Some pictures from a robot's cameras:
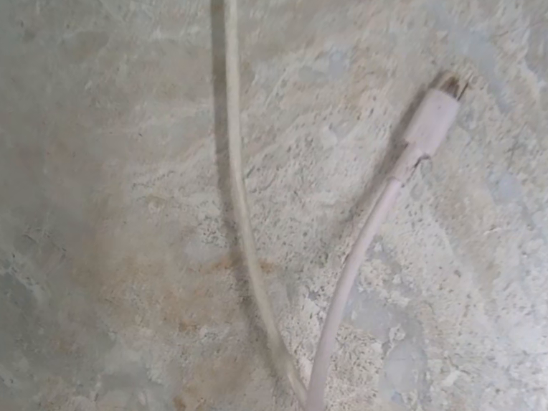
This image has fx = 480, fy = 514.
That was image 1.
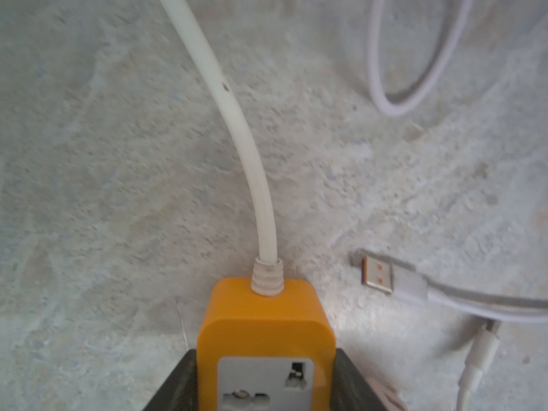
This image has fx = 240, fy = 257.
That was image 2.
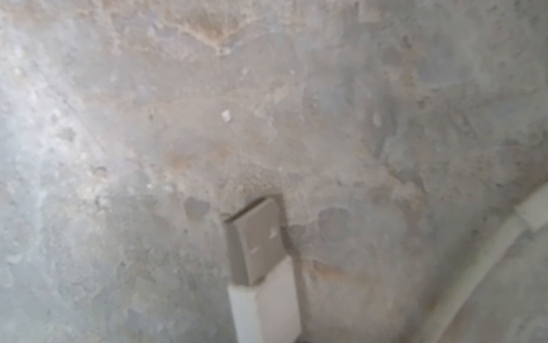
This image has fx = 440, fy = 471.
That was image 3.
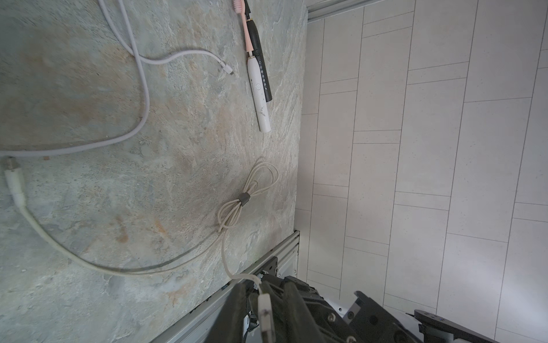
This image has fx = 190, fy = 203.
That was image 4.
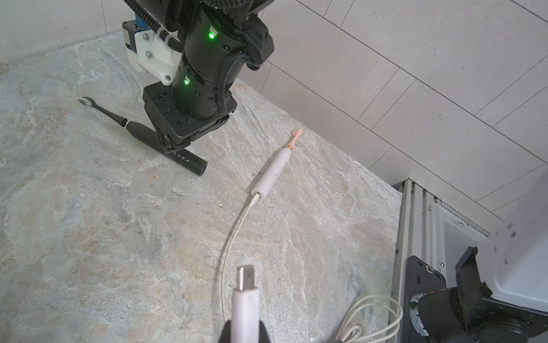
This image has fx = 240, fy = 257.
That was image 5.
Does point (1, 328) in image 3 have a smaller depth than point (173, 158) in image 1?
yep
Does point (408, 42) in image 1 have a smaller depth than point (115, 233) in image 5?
yep
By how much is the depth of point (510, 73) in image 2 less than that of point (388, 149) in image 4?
19.9in
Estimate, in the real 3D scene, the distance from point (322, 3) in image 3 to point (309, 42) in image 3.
0.3in
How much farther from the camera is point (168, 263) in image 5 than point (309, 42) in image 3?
7.2in
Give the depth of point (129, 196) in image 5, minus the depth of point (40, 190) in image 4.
6.1in
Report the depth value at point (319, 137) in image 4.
27.1in
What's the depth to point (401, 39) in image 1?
6.0in
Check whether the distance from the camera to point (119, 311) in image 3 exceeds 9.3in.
nope
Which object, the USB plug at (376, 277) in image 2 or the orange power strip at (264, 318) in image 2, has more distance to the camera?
the USB plug
